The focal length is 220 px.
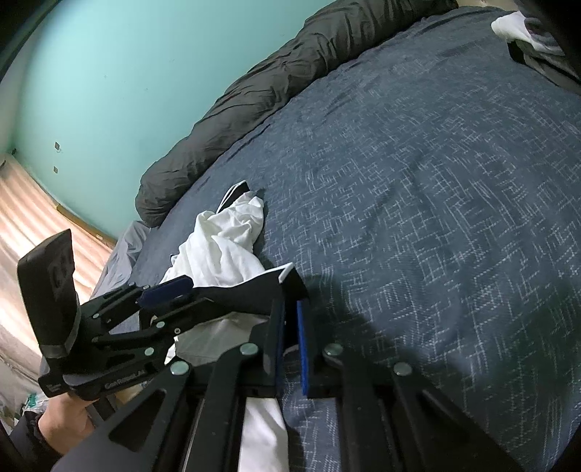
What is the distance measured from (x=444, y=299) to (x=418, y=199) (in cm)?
8.5

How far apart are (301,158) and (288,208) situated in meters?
0.112

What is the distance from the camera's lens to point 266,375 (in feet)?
0.223

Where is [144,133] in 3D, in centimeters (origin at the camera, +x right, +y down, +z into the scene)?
(-82.9, -65.5, 95.4)

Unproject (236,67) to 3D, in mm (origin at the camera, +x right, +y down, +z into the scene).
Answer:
(-246, -831, 762)

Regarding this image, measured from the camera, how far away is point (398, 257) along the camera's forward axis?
0.148m

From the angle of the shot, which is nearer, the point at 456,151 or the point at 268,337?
the point at 268,337

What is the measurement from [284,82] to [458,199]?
2.433ft

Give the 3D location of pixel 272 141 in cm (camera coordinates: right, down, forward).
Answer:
(-4.3, -26.7, 51.7)

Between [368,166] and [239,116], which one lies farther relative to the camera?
[239,116]

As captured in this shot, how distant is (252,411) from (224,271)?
149mm

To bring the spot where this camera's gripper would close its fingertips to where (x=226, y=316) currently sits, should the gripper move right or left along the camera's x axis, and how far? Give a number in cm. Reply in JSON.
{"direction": "left", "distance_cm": 4.9}

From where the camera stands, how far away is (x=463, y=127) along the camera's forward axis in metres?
0.142

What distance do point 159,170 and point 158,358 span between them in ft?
3.632

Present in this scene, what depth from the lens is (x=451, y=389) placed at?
0.255 ft

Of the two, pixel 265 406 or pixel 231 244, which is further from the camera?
pixel 231 244

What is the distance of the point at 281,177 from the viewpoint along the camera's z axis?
35.2 centimetres

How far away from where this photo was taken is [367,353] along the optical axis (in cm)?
12.7

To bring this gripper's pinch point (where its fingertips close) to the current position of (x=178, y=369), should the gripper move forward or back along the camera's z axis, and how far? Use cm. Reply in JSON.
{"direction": "back", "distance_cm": 6.6}

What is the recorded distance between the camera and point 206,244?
0.252m

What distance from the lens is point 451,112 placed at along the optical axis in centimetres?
15.9

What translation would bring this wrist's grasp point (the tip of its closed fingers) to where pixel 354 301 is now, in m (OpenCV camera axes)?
(0.046, 0.003, 0.027)

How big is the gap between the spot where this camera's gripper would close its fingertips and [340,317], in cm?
4.7

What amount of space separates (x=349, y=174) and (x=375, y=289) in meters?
0.141

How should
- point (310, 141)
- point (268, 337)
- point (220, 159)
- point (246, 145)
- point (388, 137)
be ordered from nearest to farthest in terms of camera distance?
point (268, 337) → point (388, 137) → point (310, 141) → point (246, 145) → point (220, 159)

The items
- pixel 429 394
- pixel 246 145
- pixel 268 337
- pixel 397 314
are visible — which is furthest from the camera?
pixel 246 145

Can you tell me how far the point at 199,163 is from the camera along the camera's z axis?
86.5 centimetres
